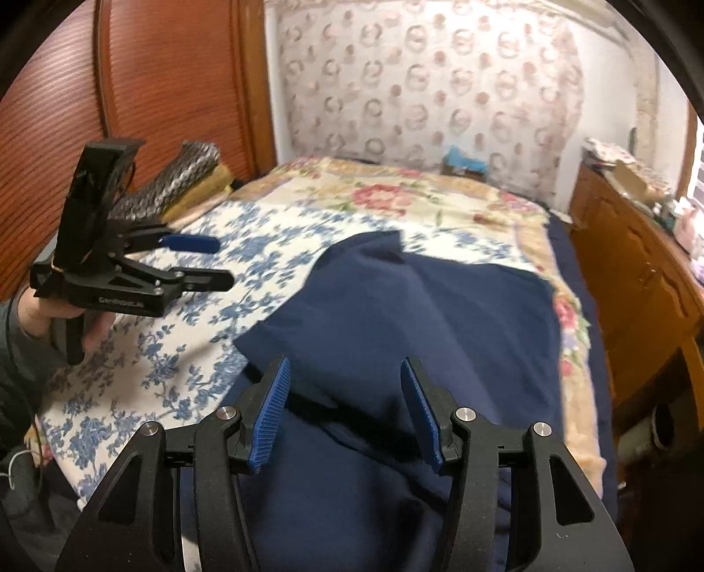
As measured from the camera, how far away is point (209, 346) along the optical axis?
0.749 ft

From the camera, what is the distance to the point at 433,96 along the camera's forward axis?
147.5 cm

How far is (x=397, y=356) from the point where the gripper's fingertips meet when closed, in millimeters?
42

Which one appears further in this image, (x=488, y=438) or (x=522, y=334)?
(x=522, y=334)

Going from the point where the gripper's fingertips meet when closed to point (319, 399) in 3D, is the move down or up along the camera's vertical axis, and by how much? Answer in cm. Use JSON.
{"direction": "down", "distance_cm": 2.7}

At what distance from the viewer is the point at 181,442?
2.49 inches

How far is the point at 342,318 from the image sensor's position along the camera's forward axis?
0.182 m

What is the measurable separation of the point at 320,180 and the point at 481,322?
117.7 centimetres

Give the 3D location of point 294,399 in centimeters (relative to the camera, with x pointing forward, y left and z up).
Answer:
(16.8, 3.3, -7.2)

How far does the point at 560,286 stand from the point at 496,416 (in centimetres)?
76.4

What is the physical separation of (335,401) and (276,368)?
0.059m

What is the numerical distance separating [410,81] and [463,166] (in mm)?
734

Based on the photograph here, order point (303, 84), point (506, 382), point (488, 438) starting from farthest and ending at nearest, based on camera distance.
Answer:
point (303, 84) > point (506, 382) > point (488, 438)

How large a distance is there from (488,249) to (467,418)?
0.312m

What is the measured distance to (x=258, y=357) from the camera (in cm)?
16.7

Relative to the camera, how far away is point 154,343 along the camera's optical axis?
226 millimetres

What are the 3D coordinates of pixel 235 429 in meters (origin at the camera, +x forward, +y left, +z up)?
(0.071, 0.033, -0.042)

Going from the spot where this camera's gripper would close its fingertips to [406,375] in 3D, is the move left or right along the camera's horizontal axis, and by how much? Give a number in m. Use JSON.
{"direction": "right", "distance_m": 0.025}

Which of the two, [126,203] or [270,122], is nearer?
[126,203]

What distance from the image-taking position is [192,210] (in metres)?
0.406

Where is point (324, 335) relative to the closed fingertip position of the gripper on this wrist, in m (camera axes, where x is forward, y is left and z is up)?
(0.043, 0.014, 0.009)

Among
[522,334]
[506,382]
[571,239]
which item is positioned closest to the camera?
[506,382]

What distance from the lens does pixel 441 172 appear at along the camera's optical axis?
1.738 metres

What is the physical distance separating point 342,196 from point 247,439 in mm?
1114

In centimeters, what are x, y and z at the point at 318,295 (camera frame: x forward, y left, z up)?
(20.3, 1.9, -0.3)

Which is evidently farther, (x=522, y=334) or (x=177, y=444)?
(x=522, y=334)

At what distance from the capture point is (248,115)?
1123mm
